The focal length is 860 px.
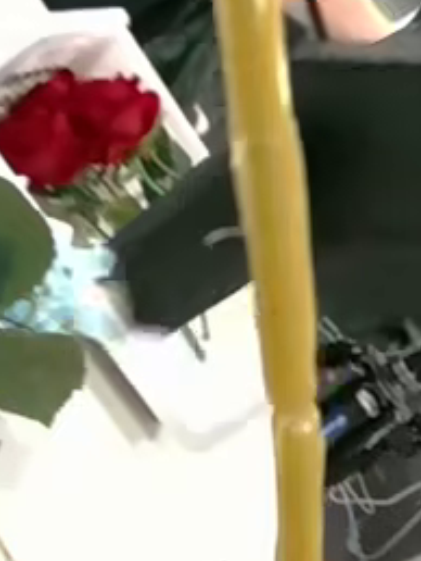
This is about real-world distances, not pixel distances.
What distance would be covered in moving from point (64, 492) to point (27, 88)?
14.67 inches

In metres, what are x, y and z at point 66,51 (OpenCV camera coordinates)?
(-0.128, -0.206, 0.786)

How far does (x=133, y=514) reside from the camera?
2.135 ft

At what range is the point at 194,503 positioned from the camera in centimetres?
73.9

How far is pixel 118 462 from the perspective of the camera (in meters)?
0.669

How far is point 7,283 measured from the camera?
0.386m

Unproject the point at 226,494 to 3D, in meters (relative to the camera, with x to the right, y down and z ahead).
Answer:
(0.016, 0.200, 0.800)

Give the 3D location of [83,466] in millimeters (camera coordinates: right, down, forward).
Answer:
(-91, 135, 631)

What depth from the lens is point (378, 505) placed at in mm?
3324

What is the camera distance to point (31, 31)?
663 mm

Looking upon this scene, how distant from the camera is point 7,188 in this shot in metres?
0.429

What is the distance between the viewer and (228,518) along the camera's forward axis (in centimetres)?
77.4

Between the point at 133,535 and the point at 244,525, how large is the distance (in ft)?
0.610

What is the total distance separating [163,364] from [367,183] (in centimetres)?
63.0

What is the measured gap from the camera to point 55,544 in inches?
21.96
